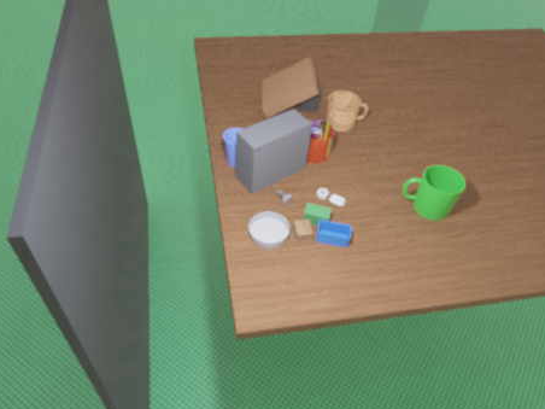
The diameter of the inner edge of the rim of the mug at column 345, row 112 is 9 centimeters.
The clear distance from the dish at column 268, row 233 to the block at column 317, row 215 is 5 centimeters.
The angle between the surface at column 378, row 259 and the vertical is 90°.
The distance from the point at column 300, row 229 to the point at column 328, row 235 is 7 centimeters.
